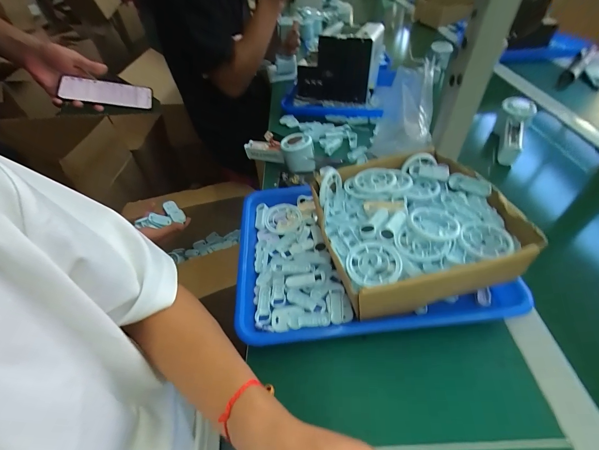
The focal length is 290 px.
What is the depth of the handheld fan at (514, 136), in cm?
54.8
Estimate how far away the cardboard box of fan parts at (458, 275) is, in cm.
37.0
